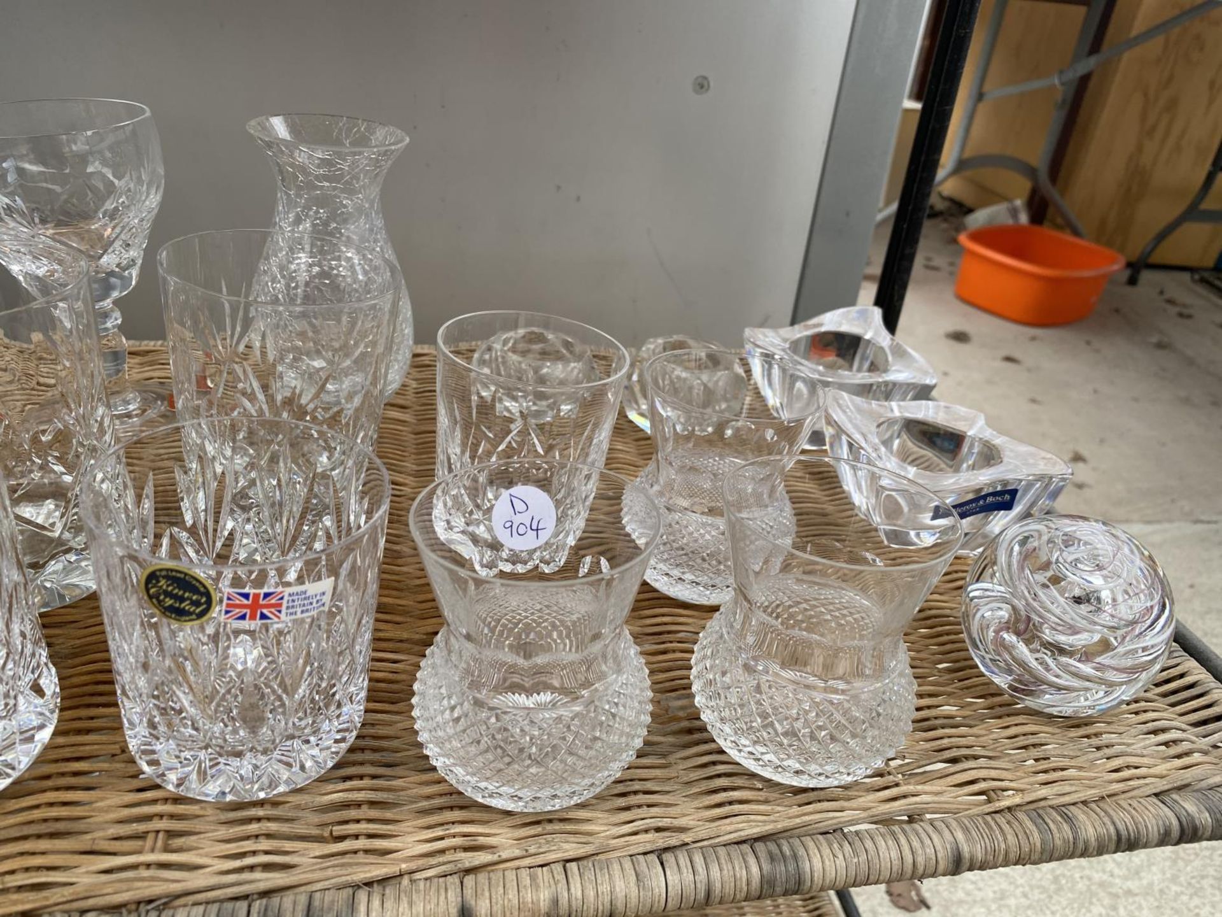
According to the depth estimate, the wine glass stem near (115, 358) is 55.0 centimetres from the camera.
